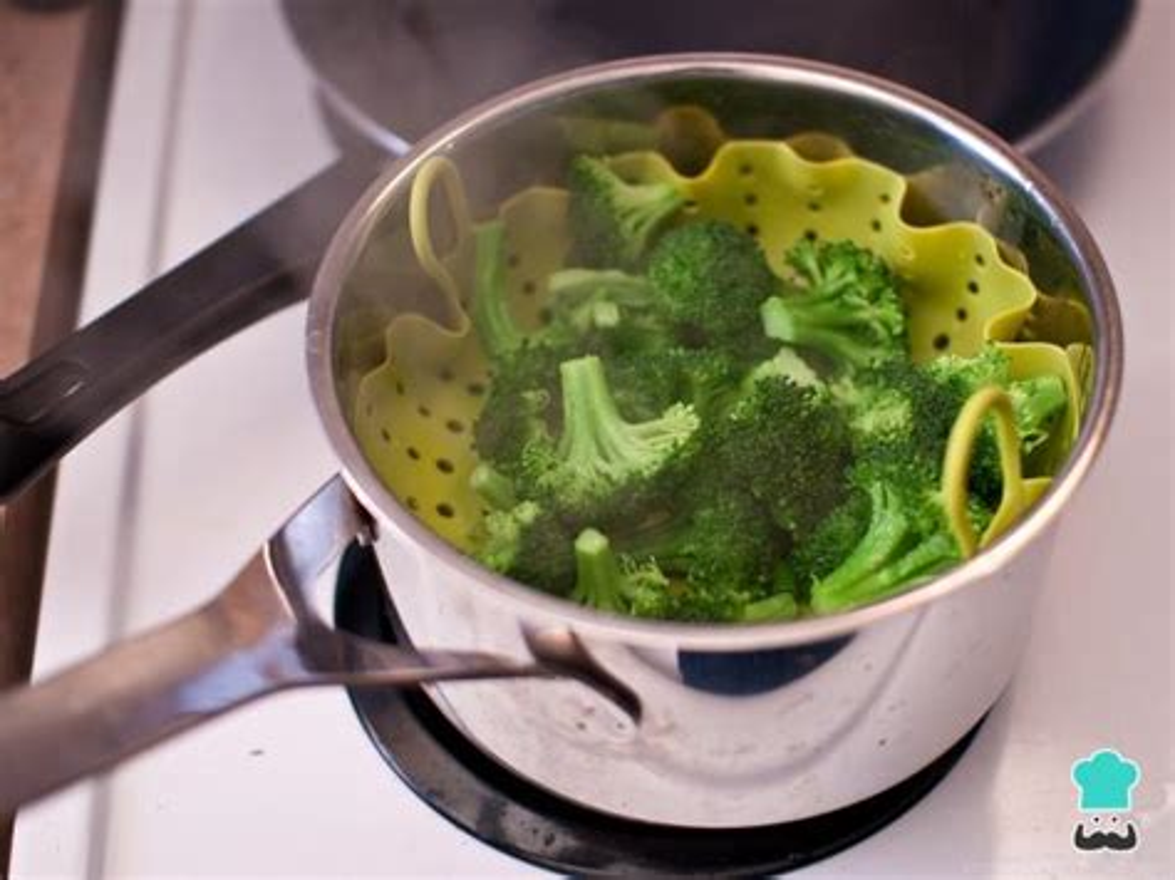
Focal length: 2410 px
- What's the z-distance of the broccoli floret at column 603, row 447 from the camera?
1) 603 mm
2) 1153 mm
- 1
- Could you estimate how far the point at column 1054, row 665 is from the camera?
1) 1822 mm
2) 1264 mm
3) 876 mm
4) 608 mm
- 4
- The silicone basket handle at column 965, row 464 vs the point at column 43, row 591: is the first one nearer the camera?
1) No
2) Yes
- 2
